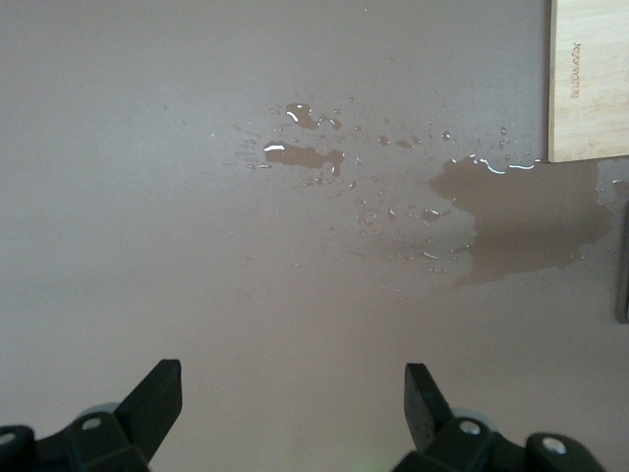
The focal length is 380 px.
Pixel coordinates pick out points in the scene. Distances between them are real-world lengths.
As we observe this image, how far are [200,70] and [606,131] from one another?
57.5cm

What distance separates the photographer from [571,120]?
0.521 metres

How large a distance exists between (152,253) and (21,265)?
22.4 cm

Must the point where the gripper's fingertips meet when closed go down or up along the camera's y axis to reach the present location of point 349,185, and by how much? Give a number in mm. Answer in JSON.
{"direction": "up", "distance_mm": 144}

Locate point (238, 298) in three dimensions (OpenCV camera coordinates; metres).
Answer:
(-0.128, 0.094, 0.614)

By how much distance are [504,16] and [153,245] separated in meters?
0.604

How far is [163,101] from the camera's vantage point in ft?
1.808

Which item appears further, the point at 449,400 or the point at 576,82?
the point at 449,400

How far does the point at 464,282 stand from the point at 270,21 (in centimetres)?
47.6

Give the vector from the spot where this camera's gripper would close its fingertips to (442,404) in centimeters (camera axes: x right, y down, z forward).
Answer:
(4.9, -1.1, -4.6)

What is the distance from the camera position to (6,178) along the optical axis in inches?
23.05

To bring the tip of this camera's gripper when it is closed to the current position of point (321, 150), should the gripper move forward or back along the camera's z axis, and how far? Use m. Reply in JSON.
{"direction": "forward", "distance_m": 0.393}

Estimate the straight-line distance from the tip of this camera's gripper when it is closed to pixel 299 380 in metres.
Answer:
0.509

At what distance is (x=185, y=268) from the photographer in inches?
23.91

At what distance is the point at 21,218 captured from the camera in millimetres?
599

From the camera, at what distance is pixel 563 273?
583mm

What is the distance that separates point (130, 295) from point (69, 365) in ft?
0.591

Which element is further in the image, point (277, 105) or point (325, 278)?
point (325, 278)

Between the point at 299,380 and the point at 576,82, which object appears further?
the point at 299,380

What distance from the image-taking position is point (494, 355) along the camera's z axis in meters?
0.618

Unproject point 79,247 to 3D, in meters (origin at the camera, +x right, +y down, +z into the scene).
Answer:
(-0.382, 0.011, 0.606)

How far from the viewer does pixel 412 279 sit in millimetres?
595

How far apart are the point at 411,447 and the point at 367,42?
0.658 m

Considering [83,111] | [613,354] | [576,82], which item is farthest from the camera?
[613,354]

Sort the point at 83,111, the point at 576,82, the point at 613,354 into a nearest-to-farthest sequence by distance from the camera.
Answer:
the point at 576,82 < the point at 83,111 < the point at 613,354

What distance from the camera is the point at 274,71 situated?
0.535m

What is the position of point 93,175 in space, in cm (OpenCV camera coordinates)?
(-34.3, -9.9, 57.9)
